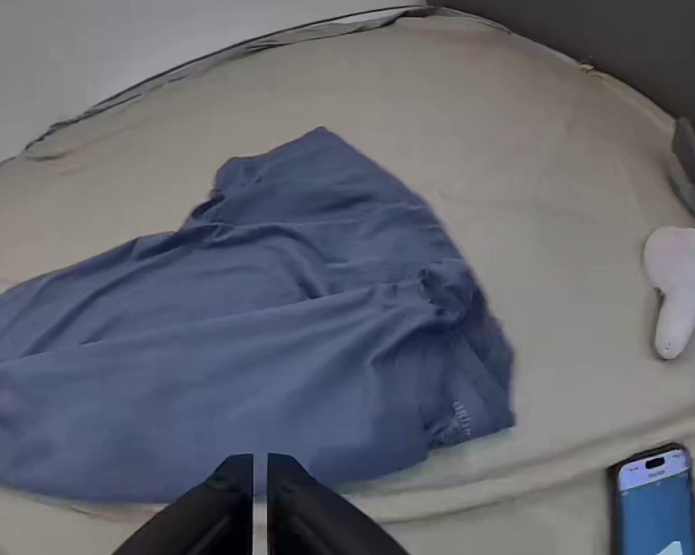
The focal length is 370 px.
**Question:** distance from camera to point column 439, row 359 (centimetres)? Round it. Don't use digits.
**Answer:** Twenty-four centimetres.

**Question:** Is the distance from the camera to point column 510, row 73 smaller than the distance from the camera to point column 172, row 398? Write 1 for yes and 0 for no.
**Answer:** 0

**Question:** How far from point column 510, row 73 is point column 439, row 359 (centimetres)? Round it. Don't use digits.
**Answer:** Fifty-seven centimetres.

**Question:** What's the range from the camera to point column 417, row 236 (centimetres)? Round it. Don't use digits.
**Answer:** Thirty-two centimetres.

**Question:** Say the depth of point column 108, row 253. Give it in centimetres. Round it. Don't use digits.
**Answer:** Thirty-seven centimetres.

**Question:** How much distance separates the camera from point column 234, row 160 (centimetres)? Round it. Don't use digits.
**Answer:** Forty-five centimetres.

**Question:** Report the depth value at point column 341, row 249. Give it in centimetres. Round it. Don't use digits.
**Answer:** Thirty-two centimetres.

